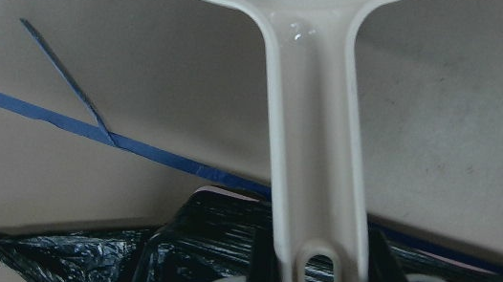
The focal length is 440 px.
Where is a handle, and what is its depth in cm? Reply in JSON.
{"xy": [316, 155], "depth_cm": 14.6}
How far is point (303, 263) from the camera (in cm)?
13.8
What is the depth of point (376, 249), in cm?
13.5
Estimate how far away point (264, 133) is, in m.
0.318
